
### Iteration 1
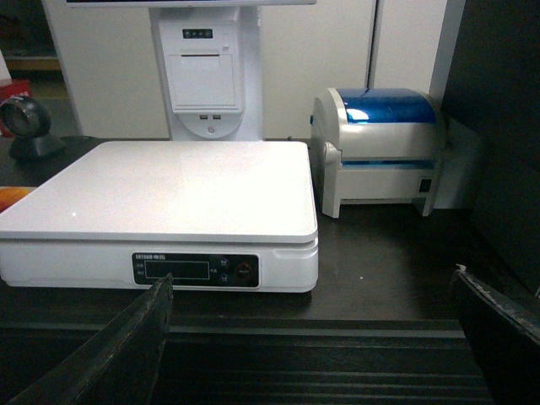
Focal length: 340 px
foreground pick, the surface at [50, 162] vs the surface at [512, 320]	The surface at [512, 320].

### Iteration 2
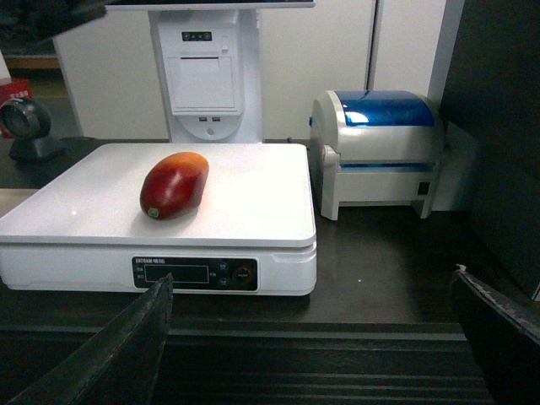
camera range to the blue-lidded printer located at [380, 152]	47 centimeters.
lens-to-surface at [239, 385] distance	41 centimeters.
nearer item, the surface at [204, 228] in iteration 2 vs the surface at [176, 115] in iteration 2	The surface at [204, 228] in iteration 2.
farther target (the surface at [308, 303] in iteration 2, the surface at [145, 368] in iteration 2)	The surface at [308, 303] in iteration 2.
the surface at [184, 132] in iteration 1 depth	66 centimeters.
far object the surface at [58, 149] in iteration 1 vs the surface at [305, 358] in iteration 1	The surface at [58, 149] in iteration 1.
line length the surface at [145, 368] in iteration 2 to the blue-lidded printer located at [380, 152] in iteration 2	44 centimeters.
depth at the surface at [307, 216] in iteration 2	38 centimeters.
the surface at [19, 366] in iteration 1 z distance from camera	39 centimeters.
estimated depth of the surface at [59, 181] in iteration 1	45 centimeters.
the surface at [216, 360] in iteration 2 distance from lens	39 centimeters.
